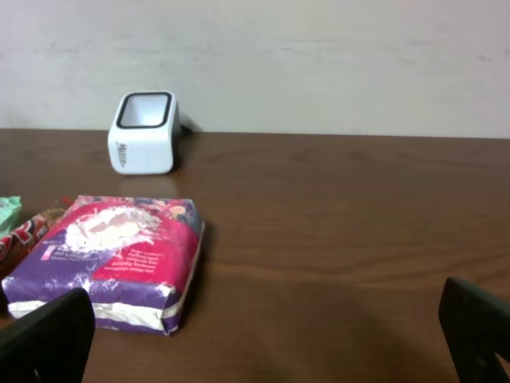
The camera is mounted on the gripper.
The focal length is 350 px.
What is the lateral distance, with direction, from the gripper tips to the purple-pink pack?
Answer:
Should be 11.6 cm left.
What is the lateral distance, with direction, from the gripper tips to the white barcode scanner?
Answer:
Should be 16.0 cm left.
